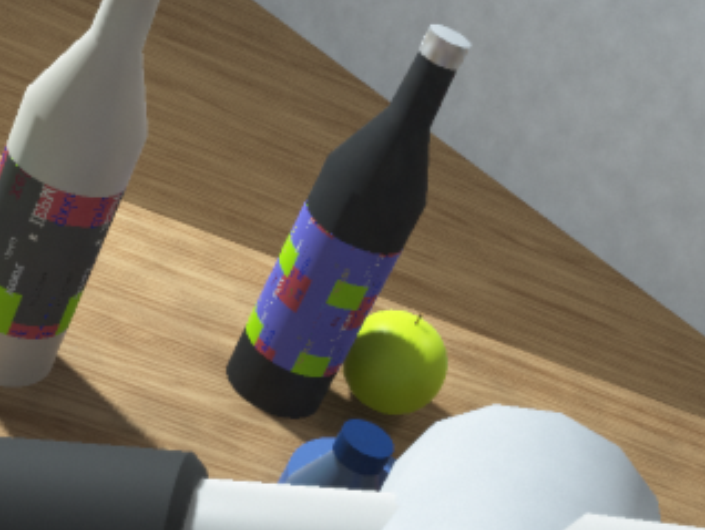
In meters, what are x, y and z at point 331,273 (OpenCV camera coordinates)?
(-0.014, 0.006, 0.921)

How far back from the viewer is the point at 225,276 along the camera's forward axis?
1.11m

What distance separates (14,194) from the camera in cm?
81.6

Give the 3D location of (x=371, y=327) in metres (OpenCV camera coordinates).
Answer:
(0.014, 0.047, 1.013)

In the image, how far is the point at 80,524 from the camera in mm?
286

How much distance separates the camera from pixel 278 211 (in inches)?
106.30

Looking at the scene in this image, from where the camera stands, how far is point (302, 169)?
9.572ft

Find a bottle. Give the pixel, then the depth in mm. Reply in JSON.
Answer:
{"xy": [344, 245], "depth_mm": 910}

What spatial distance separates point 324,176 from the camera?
91.4cm

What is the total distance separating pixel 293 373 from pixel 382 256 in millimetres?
111

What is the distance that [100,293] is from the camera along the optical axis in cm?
101.4

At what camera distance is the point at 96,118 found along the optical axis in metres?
0.79
